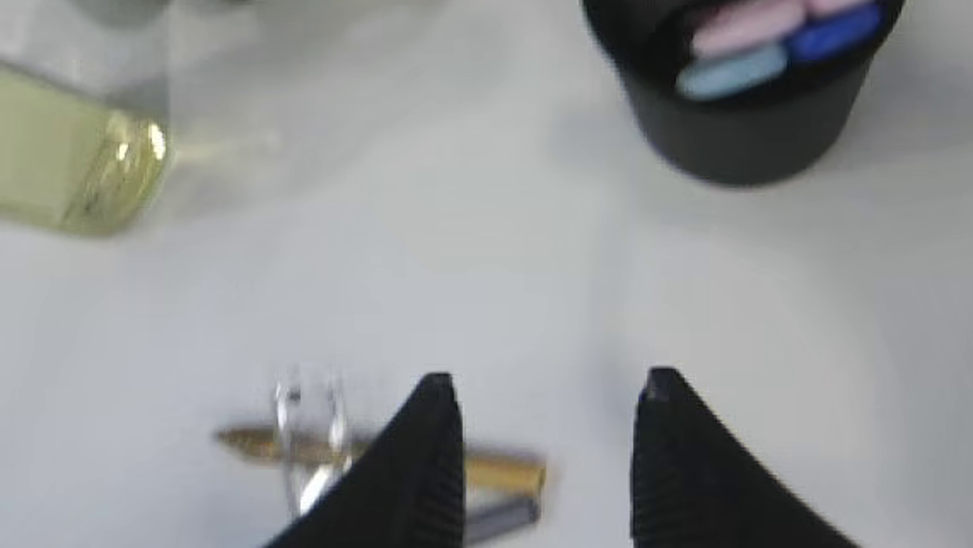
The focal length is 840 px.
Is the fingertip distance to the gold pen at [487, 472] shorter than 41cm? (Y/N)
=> Y.
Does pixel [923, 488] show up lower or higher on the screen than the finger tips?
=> Lower.
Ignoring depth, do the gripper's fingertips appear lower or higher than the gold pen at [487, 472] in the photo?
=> Higher.
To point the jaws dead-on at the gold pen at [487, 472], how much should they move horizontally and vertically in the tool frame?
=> 1.7cm left and 13.2cm down.
